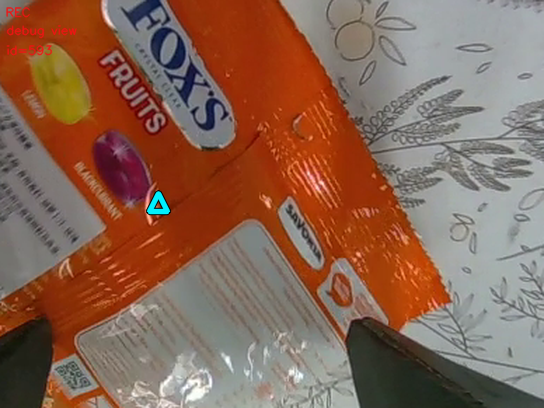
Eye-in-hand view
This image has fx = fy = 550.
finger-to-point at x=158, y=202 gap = 4 centimetres
